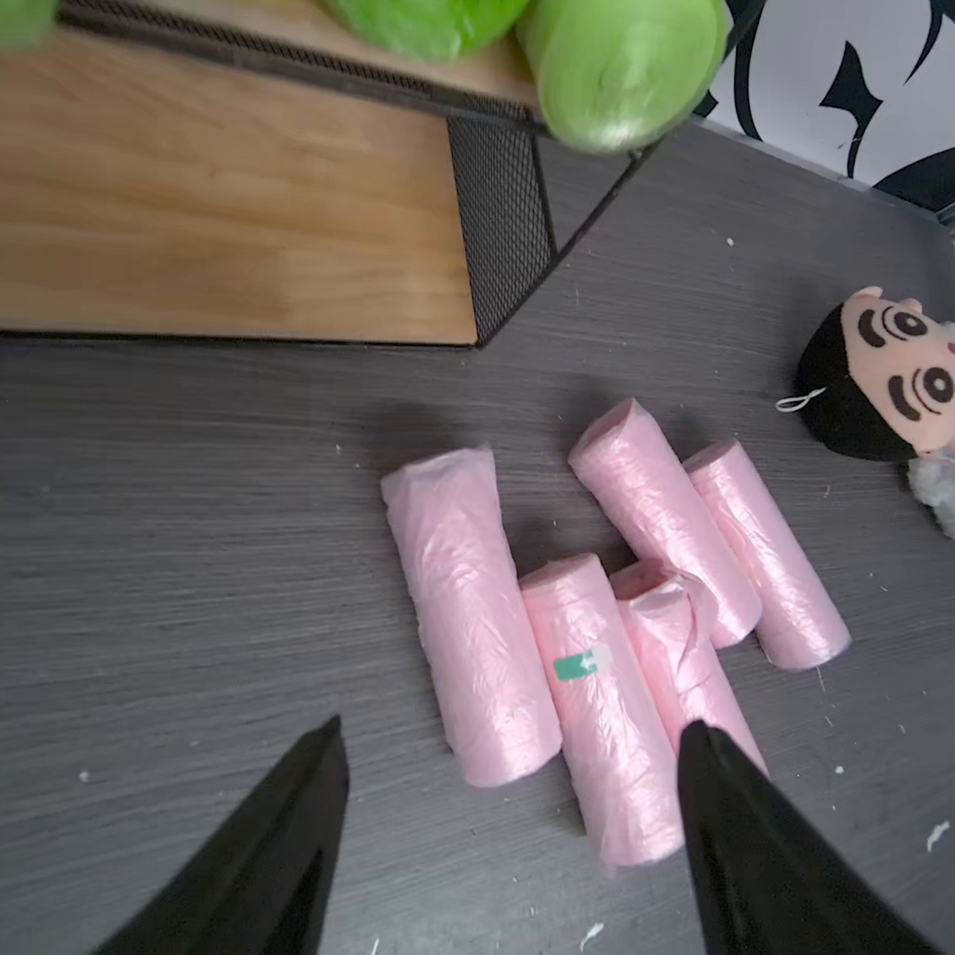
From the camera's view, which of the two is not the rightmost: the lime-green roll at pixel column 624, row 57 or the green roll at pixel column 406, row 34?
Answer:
the green roll
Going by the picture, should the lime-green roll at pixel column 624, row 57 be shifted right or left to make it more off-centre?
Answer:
right
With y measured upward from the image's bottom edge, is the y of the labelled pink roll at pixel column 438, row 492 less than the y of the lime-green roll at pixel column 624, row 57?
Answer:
yes
